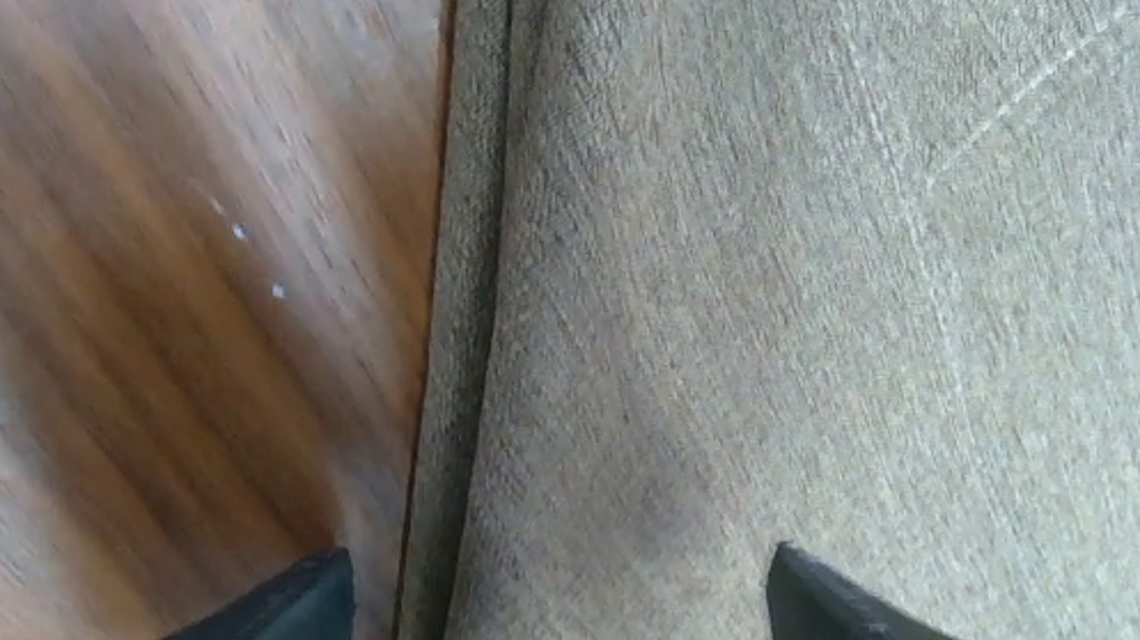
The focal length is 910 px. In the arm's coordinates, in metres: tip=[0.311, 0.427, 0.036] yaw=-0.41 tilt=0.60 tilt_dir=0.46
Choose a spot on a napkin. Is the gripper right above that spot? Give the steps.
Napkin: at (801, 235)
Spot straight below the gripper: (543, 547)
Offset right in the picture ~ 0.052 m
Offset up in the picture ~ 0.048 m
Picture right, in the arm's axes = (cos(yaw), sin(yaw)) = (cos(-0.41), sin(-0.41)) = (0.917, -0.399)
Picture up, in the arm's axes = (-sin(yaw), cos(yaw)) = (0.399, 0.917)
Move = offset right * picture right + offset up * picture up = 0.052 * (0.917, -0.399) + 0.048 * (0.399, 0.917) = (0.067, 0.023) m
Target = tip + move = (0.311, 0.427) + (0.067, 0.023) = (0.378, 0.450) m
Distance to move = sqrt(0.067**2 + 0.023**2) = 0.071 m
Lined up (within 0.02 m)? 0.071 >= 0.02, so no
